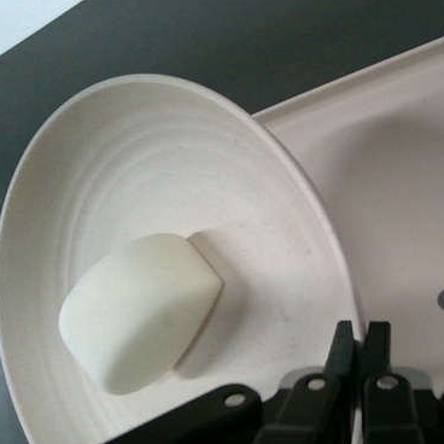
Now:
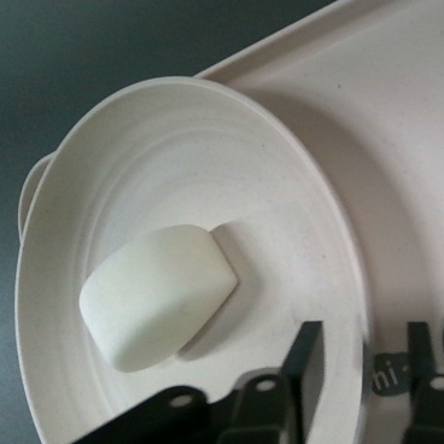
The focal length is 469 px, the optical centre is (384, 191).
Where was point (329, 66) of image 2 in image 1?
[409, 94]
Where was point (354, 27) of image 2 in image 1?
[428, 65]
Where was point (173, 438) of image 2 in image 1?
on the gripper
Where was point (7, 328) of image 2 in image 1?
hidden
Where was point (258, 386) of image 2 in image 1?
on the gripper
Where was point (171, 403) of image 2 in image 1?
on the gripper
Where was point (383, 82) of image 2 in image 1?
out of view
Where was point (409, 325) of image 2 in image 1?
on the gripper
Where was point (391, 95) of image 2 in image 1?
out of view
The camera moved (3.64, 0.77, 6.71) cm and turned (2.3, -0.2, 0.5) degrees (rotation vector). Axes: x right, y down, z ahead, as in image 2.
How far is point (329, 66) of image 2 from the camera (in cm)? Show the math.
Match in image 1: (409, 94)
Lens distortion: small
With the camera's turn undone = (409, 94) rotated by (-2.3, 0.2, -0.5) degrees = (410, 113)
Shift in x = 410 - 329 = 81 px
Pixels from centre = 410 - 384 = 26 px
Depth = (focal length * move right - pixels from centre * move ahead) / shift = (469 * 3.64 - 26 * 6.71) / 81 = (1707.16 - 174.46) / 81 = 1532.7 / 81 = 18.9 cm
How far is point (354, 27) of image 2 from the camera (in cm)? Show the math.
Match in image 1: (428, 65)
Lens distortion: small
With the camera's turn undone = (428, 65) rotated by (-2.3, 0.2, -0.5) degrees = (428, 85)
Shift in x = 428 - 354 = 74 px
Pixels from centre = 428 - 384 = 44 px
Depth = (focal length * move right - pixels from centre * move ahead) / shift = (469 * 3.64 - 44 * 6.71) / 74 = (1707.16 - 295.24) / 74 = 1411.92 / 74 = 19.1 cm
